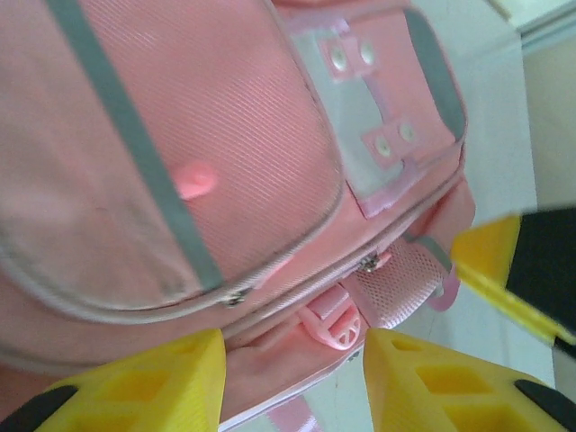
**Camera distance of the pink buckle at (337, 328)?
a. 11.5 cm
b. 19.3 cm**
b

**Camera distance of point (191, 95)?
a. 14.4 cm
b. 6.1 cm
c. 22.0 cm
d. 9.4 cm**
a

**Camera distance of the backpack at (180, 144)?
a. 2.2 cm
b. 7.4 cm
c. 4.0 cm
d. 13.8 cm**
d

